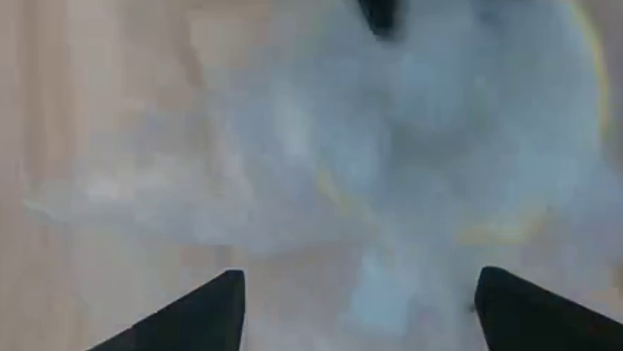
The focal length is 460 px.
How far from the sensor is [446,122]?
0.23 meters

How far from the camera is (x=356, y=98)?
0.23 metres

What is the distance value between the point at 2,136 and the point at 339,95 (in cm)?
16.1

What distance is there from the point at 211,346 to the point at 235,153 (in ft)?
0.49

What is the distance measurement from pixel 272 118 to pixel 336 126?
3.1 cm

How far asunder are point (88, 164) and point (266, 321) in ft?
0.37

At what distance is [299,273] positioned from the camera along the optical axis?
213mm

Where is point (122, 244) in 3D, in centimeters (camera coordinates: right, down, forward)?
(-8.8, 3.2, 21.3)

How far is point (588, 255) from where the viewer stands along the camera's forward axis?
0.714 ft

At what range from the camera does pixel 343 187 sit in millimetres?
219

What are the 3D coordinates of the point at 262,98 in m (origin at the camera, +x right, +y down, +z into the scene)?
(-0.023, -0.037, 0.224)

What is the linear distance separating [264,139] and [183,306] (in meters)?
0.15

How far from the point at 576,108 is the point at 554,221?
58mm

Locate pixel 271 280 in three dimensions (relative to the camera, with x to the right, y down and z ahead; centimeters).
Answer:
(-1.9, 4.9, 21.2)

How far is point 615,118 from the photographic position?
0.747ft

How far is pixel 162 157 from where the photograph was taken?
21.9 cm

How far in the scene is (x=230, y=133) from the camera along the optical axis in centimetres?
22.1

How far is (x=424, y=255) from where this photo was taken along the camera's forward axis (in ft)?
0.71
